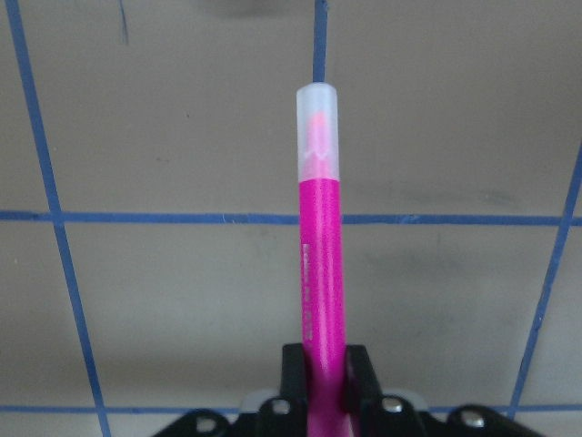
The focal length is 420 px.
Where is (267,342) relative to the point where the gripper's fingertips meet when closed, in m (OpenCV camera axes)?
(-0.039, 0.075, 0.293)

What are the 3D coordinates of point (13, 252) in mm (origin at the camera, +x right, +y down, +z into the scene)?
(-271, 33, 408)

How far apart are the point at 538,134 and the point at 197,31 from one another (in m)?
0.301

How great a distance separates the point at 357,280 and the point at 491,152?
17.1 cm

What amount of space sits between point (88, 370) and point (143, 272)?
146 millimetres

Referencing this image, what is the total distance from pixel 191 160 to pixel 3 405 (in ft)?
1.241

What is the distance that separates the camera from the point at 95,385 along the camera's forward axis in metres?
0.473

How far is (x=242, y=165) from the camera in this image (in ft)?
1.236

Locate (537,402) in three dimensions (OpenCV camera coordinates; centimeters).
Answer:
(28.6, 21.5, 49.0)

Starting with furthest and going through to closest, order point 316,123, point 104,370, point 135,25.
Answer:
point 104,370
point 135,25
point 316,123

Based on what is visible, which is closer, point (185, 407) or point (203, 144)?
point (203, 144)

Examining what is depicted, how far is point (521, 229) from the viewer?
403mm

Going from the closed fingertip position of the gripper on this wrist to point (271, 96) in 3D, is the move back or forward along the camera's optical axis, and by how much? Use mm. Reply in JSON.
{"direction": "forward", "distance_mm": 194}

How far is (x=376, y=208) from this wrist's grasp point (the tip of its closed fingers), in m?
0.251

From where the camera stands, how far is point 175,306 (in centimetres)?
43.4

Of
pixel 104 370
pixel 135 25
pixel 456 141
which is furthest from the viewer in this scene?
pixel 104 370

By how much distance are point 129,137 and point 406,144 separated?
240 millimetres

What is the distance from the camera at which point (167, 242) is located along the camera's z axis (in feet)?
1.330

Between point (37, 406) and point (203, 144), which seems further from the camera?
point (37, 406)

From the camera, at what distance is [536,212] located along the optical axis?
397mm

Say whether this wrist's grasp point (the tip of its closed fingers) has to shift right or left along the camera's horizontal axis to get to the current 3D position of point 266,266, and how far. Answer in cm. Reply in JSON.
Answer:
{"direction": "left", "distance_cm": 3.7}

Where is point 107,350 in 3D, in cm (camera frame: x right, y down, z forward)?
(-19.9, 14.2, 45.5)

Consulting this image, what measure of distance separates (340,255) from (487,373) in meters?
0.413

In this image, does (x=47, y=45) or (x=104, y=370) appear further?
(x=104, y=370)

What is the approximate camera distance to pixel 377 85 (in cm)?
35.1

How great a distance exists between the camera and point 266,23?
332 millimetres

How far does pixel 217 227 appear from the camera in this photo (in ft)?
1.312
